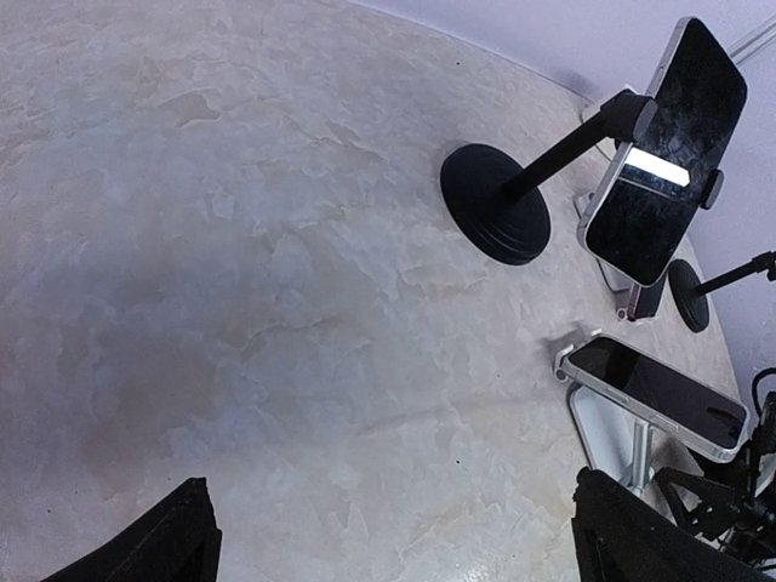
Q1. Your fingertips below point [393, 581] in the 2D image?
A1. No.

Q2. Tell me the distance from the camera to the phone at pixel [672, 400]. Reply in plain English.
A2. It's 250 millimeters away.

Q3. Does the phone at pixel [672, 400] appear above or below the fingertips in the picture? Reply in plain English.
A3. The phone at pixel [672, 400] appears above the fingertips in the picture.

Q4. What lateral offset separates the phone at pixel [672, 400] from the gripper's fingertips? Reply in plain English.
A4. Maybe 199 millimeters to the right.

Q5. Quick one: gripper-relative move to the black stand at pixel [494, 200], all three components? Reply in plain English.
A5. 84 millimeters to the right, 7 millimeters up and 266 millimeters forward from the fingertips.

